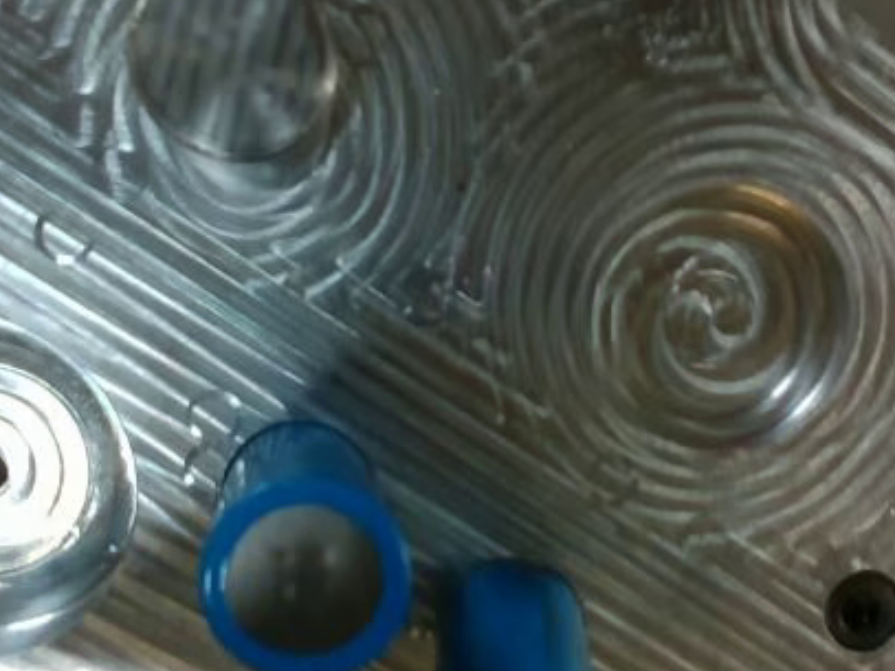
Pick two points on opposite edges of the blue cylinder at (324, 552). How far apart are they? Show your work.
Real span: about 1.7 cm
Endpoints: (203, 552), (405, 552)
Apparent span = 405 - 203 = 202 px
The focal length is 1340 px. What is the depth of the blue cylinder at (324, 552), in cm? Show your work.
Depth = focal length * real span / apparent span = 1340 * 1.7 / 202 = 11.3 cm
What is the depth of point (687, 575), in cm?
16.5
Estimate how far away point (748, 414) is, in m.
0.162
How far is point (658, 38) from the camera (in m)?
0.152
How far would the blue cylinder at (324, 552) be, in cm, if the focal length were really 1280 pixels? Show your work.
Depth = focal length * real span / apparent span = 1280 * 1.7 / 202 = 10.8 cm
